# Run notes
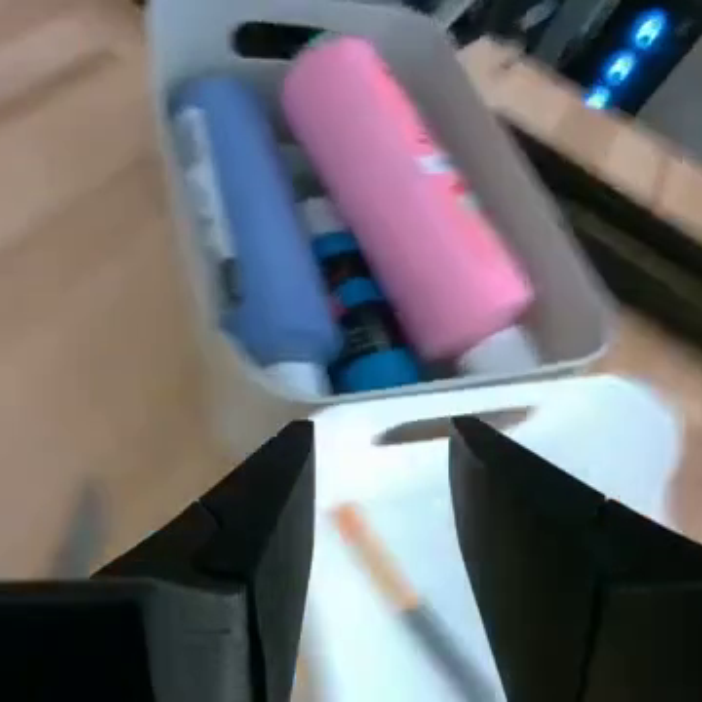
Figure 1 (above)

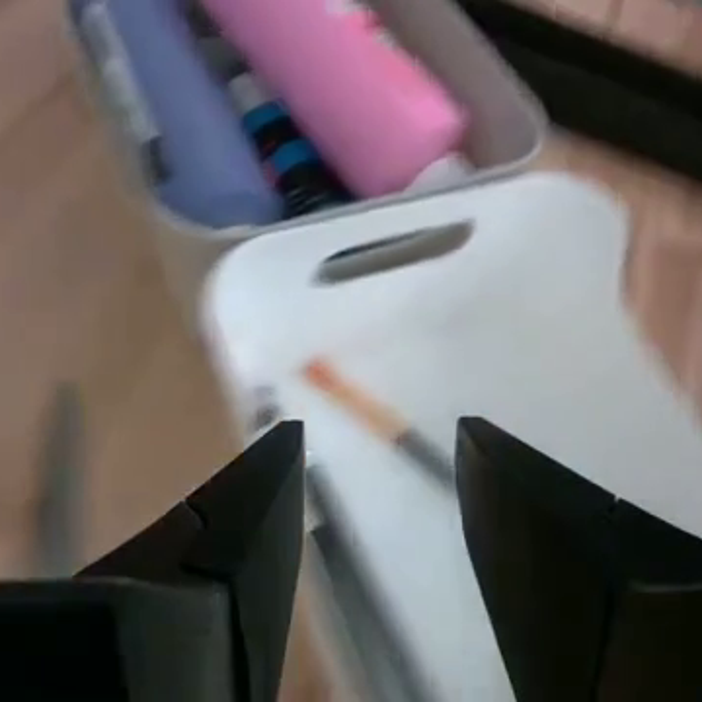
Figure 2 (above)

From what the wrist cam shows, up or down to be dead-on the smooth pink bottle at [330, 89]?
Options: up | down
up
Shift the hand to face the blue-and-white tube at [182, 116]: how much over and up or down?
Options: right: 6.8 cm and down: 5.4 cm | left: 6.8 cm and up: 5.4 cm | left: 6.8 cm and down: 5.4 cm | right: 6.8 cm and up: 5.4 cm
left: 6.8 cm and up: 5.4 cm
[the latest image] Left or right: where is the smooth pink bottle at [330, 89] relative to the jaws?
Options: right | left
left
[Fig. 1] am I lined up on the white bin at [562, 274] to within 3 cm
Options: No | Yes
No
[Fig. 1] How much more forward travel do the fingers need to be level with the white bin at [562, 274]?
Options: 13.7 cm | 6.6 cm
13.7 cm
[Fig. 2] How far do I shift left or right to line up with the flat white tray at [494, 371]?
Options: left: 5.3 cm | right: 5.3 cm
right: 5.3 cm
